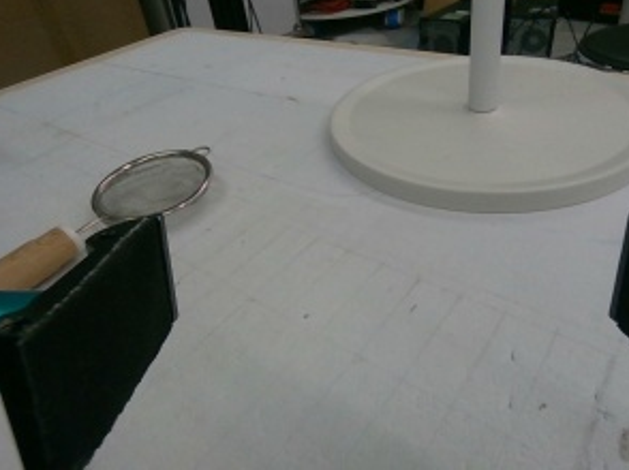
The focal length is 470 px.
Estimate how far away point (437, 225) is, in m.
0.230
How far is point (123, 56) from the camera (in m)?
0.574
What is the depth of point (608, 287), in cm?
18.4
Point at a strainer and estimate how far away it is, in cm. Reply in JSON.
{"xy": [150, 184], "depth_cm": 30.1}
